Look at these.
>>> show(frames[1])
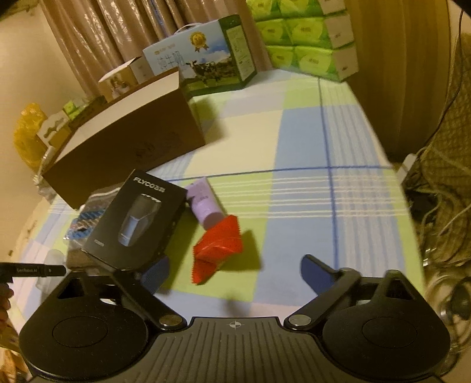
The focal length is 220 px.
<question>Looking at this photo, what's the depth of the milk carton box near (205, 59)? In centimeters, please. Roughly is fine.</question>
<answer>47</answer>
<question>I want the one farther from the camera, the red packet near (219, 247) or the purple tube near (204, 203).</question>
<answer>purple tube</answer>
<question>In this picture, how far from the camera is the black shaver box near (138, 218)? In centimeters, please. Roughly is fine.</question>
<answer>23</answer>
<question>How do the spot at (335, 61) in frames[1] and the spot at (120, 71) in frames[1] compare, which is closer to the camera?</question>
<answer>spot at (335, 61) in frames[1]</answer>
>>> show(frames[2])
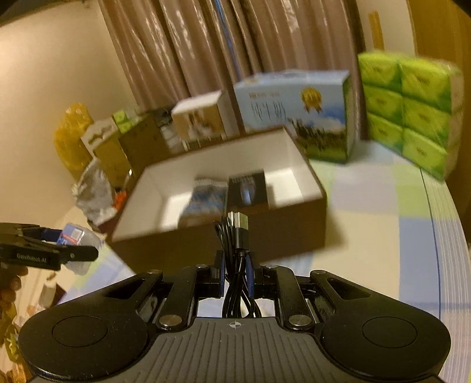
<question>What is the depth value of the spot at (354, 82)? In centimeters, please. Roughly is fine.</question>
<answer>101</answer>
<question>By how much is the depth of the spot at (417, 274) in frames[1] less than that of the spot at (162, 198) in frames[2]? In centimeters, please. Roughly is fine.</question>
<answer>41</answer>
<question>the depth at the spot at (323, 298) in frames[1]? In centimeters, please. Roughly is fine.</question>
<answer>7</answer>
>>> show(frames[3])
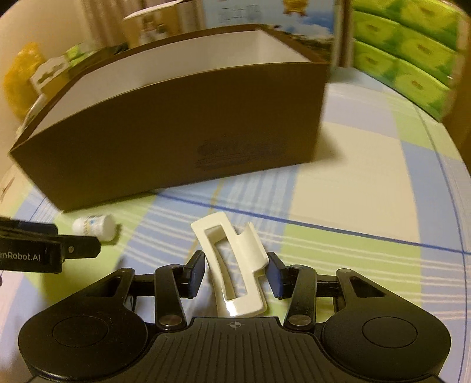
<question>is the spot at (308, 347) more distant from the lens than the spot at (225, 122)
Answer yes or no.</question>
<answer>No</answer>
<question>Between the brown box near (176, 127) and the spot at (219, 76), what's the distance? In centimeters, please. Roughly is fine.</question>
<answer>6</answer>
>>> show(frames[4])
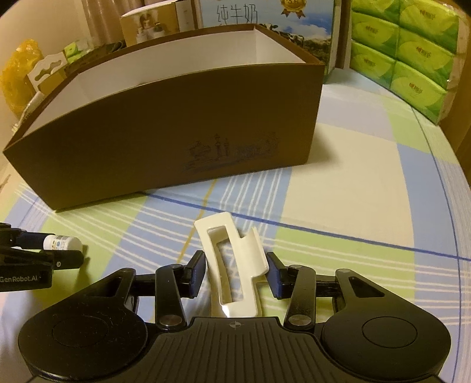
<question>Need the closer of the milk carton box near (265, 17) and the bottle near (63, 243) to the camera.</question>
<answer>bottle</answer>
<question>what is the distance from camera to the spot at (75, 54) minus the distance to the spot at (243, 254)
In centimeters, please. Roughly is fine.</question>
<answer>68</answer>
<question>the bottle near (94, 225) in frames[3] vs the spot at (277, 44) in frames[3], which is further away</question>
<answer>spot at (277, 44) in frames[3]</answer>
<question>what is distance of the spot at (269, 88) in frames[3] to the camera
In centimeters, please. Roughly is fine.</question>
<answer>16</answer>
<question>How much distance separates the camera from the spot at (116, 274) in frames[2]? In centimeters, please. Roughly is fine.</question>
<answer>41</answer>
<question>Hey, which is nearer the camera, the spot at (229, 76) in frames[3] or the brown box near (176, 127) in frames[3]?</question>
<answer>spot at (229, 76) in frames[3]</answer>
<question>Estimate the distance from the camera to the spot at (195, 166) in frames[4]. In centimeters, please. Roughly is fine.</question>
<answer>21</answer>
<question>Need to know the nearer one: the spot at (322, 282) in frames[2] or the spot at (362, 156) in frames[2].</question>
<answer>spot at (322, 282) in frames[2]</answer>
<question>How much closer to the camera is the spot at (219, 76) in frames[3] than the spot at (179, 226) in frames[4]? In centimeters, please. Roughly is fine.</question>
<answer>6</answer>
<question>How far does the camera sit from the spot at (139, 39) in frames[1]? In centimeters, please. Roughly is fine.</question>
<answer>116</answer>
